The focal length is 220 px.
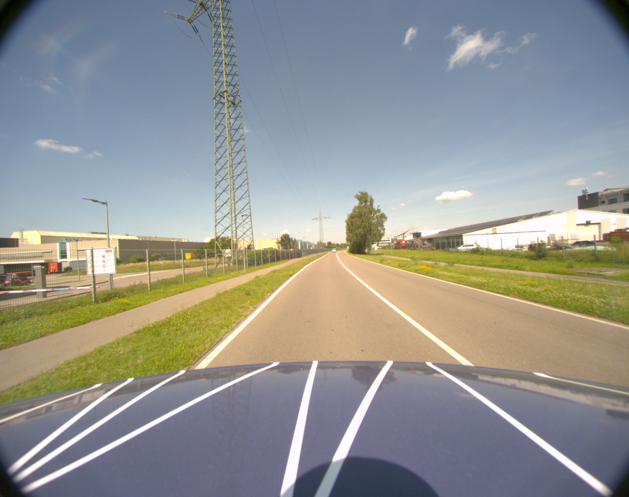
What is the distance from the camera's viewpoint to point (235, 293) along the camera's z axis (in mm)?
8792

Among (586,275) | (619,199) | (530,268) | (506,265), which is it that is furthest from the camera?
(619,199)

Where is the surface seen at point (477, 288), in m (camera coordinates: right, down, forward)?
(5.93, 1.37, 8.11)

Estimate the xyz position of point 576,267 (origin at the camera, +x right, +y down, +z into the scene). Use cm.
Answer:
(2019, 125, 1710)

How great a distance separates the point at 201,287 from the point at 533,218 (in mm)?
59959

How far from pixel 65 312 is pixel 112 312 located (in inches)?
81.9

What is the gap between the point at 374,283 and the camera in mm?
10376

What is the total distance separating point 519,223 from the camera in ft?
143

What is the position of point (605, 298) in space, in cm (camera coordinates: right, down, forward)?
(812, 133, 619)

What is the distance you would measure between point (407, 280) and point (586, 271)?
1468 cm

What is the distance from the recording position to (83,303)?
843cm

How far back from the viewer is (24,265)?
651 centimetres

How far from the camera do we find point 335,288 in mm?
9277

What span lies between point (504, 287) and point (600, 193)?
273 ft

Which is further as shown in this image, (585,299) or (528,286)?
(528,286)

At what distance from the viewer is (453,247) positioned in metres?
39.5

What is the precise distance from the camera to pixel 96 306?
842cm

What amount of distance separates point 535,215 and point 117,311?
207 ft

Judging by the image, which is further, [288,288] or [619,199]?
[619,199]

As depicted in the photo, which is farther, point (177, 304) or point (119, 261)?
point (119, 261)

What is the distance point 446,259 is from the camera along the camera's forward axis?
31.5 meters

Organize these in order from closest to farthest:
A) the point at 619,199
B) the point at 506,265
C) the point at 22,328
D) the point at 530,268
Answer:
the point at 22,328, the point at 530,268, the point at 506,265, the point at 619,199

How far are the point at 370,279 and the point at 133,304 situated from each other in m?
10.3
